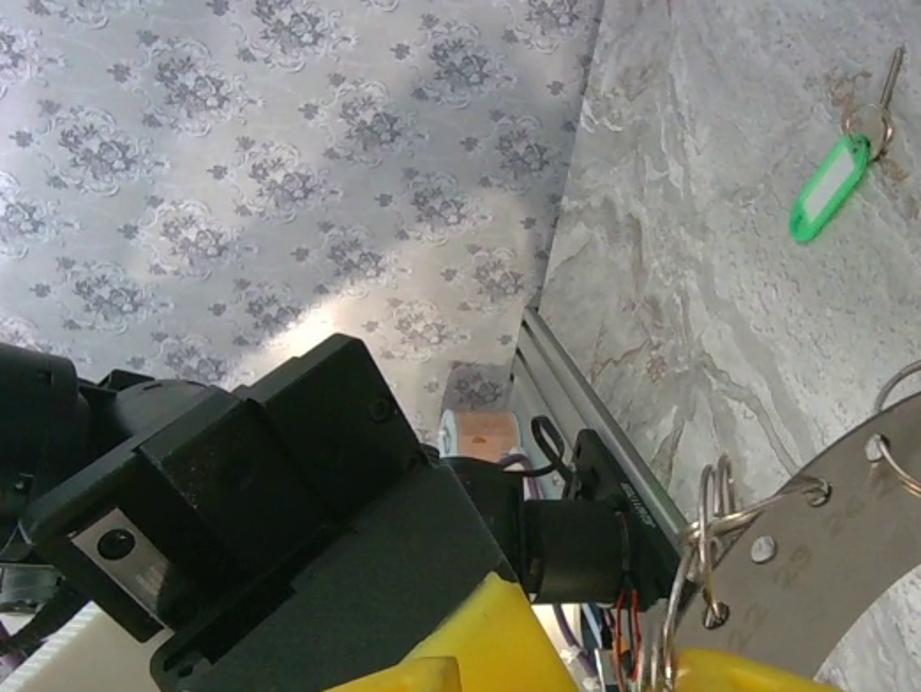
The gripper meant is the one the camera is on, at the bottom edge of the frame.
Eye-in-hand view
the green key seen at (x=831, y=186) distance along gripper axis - 0.22 m.
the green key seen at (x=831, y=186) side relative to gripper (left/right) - Right.
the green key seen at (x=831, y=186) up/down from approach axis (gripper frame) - Up 0.04 m.
